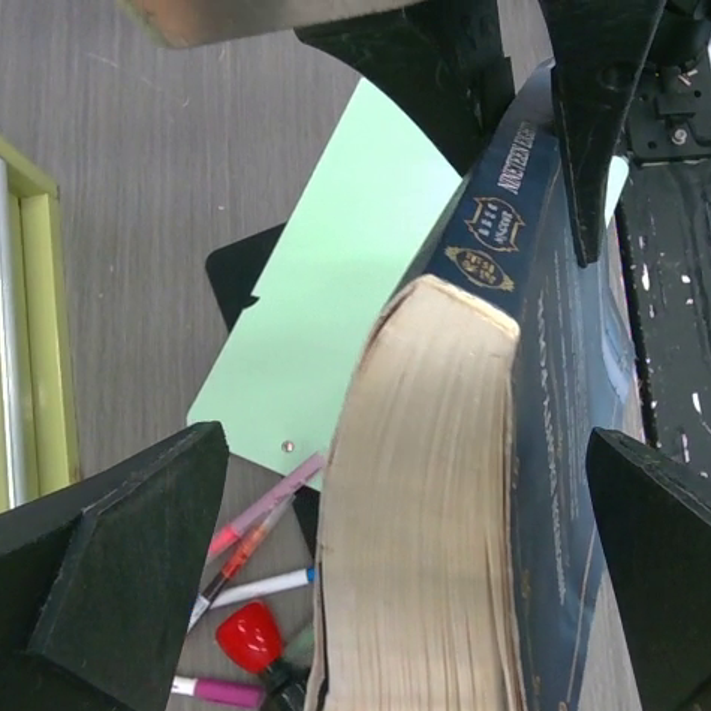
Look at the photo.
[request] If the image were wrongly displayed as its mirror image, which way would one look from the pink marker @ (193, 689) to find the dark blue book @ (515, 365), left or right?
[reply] left
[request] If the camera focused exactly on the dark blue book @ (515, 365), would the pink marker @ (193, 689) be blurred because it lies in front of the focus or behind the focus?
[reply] behind the focus
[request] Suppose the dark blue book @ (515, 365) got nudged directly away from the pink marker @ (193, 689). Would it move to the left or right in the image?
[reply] right
